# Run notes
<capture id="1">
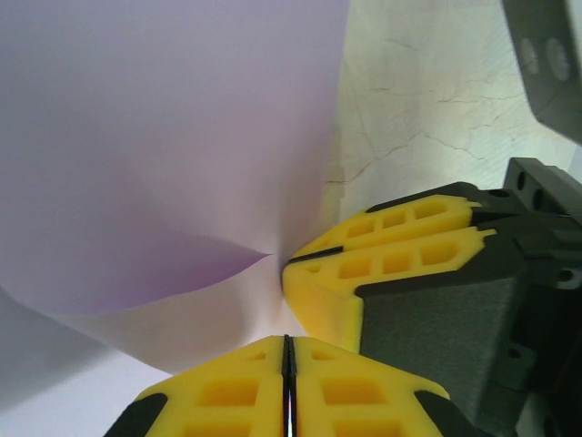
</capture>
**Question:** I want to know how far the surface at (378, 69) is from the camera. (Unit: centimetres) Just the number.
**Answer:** 13.0

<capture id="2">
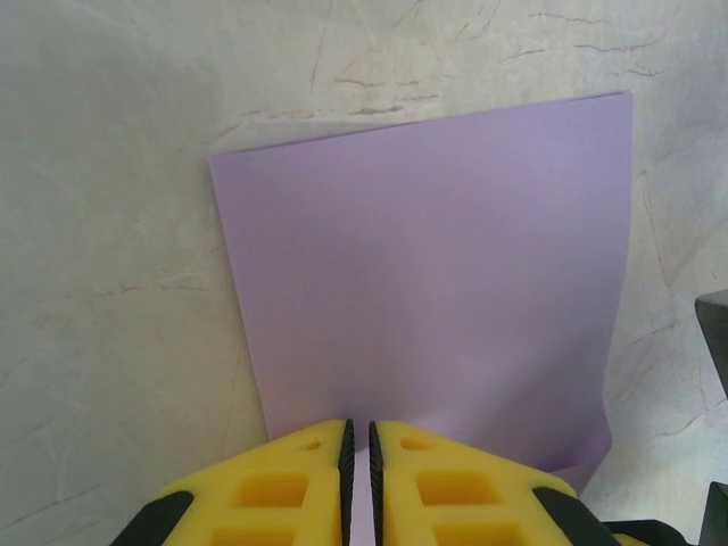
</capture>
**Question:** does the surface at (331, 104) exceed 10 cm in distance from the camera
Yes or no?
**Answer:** no

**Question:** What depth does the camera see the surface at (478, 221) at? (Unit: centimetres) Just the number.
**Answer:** 9.5

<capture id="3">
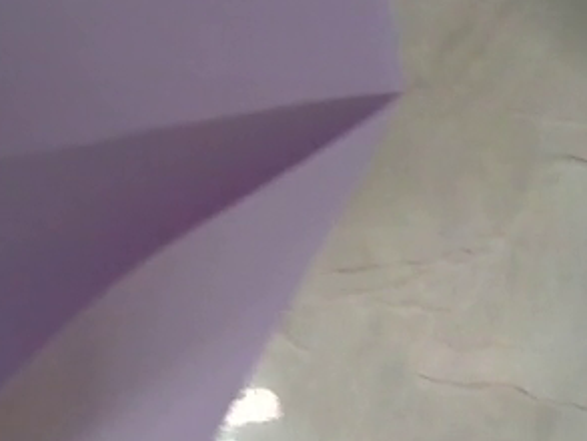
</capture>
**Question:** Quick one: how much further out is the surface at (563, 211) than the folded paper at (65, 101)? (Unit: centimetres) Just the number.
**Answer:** 5.7

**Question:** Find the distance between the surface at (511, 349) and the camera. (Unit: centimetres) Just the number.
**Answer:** 17.5

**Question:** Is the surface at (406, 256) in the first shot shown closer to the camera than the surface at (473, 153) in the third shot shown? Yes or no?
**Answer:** yes

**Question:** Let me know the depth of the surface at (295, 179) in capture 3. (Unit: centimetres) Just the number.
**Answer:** 13.9

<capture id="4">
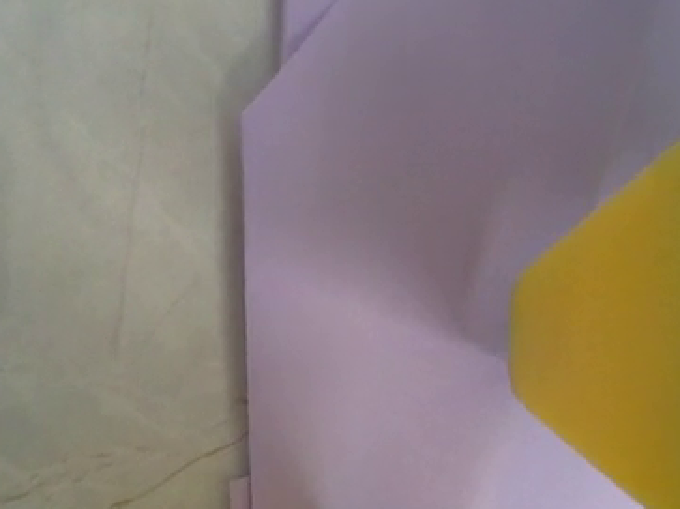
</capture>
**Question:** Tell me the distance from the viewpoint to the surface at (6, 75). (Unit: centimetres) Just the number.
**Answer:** 7.0

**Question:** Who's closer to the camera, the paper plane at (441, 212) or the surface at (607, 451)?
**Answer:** surface at (607, 451)

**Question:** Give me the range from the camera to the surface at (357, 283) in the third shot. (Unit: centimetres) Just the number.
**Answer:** 15.1

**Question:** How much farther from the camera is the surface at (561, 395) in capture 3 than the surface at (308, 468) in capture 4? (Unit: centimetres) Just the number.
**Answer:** 9.6

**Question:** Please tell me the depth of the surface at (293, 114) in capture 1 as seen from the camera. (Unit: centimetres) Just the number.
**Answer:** 10.9

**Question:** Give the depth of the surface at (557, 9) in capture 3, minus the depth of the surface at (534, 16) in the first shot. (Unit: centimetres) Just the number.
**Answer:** 6.7

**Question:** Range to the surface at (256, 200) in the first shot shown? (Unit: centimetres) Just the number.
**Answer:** 11.0

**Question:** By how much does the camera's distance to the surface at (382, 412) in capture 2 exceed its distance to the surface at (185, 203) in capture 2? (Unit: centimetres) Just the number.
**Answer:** 2.9

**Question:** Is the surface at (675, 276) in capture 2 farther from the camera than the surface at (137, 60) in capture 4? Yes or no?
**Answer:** yes

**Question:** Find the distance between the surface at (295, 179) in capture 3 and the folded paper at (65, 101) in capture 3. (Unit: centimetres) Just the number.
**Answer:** 4.3

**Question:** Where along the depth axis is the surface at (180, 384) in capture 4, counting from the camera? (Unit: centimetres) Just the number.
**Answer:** 8.0

